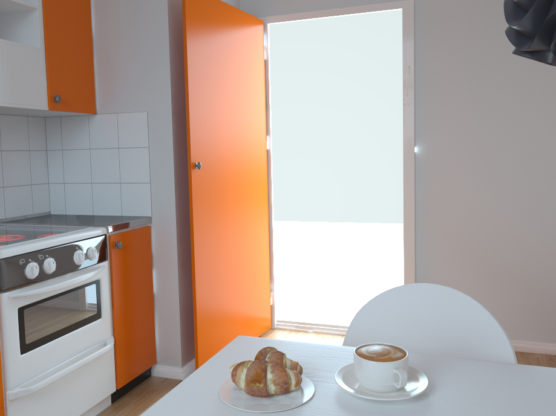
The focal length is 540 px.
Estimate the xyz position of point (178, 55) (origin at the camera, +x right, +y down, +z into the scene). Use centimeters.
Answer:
(-52, -79, 277)

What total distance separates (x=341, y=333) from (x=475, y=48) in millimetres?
1912

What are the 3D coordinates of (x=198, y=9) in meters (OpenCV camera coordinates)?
(-0.41, -1.02, 2.72)

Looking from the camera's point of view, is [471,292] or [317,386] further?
[471,292]

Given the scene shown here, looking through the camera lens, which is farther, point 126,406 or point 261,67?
point 261,67

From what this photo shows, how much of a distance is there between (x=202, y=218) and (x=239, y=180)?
1.45 feet

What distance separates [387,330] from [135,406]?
1687 millimetres

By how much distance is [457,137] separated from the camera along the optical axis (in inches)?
123

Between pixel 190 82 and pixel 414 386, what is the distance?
209 cm

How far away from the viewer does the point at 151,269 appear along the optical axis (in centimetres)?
283

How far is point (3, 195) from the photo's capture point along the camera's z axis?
274 cm

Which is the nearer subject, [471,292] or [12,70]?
[12,70]

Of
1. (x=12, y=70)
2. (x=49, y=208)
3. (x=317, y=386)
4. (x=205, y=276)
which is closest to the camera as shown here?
(x=317, y=386)

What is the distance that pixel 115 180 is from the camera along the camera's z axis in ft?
9.42

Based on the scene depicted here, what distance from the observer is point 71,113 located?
9.03 feet

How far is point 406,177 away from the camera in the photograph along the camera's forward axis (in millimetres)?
3225

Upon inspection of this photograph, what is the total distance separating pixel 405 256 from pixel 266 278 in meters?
0.90

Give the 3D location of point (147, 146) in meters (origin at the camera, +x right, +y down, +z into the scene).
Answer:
(-0.68, -0.32, 2.78)

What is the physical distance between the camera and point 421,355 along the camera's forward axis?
1.09 m

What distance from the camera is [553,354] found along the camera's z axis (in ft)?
10.1

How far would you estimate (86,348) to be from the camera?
2358 millimetres

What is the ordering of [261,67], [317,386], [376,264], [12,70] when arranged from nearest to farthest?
[317,386] < [12,70] < [261,67] < [376,264]

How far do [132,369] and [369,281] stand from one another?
23.0 ft
